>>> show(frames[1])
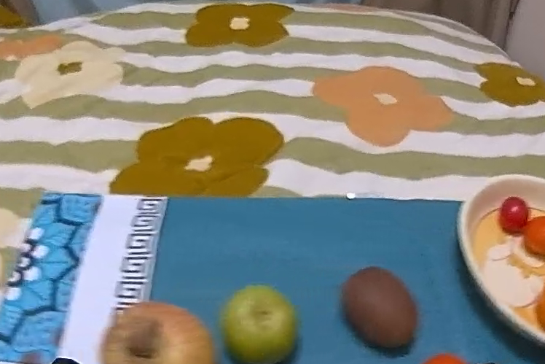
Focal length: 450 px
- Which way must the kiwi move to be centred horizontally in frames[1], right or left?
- left
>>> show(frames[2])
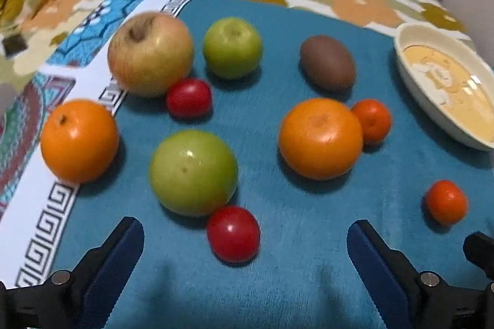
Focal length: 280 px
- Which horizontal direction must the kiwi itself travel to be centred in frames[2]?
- left
